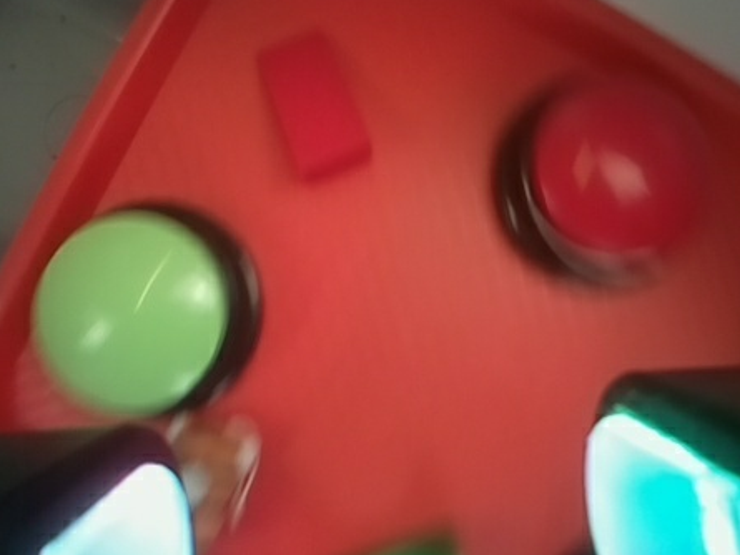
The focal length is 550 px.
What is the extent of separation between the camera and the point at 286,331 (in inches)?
8.83

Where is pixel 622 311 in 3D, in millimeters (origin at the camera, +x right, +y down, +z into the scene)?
(105, 14, 222)

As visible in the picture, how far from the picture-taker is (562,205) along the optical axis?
0.196 metres

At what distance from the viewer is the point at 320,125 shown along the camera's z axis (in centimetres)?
21.2

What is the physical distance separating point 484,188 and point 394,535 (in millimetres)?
147

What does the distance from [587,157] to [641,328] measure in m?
0.079

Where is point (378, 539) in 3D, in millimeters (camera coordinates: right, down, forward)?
(3, 106, 222)

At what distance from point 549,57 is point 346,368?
156 mm

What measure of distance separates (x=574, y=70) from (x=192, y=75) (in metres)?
0.162

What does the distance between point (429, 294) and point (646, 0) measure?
0.519 ft

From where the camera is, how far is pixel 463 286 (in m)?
0.224

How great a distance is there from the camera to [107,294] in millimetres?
193

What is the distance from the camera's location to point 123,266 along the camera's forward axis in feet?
0.634

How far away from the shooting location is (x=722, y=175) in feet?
0.730

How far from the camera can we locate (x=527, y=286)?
0.224m

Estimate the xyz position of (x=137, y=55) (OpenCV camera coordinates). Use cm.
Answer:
(-9.4, -8.9, 21.8)

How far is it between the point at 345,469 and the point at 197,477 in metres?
0.057

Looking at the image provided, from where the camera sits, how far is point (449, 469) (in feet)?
0.730
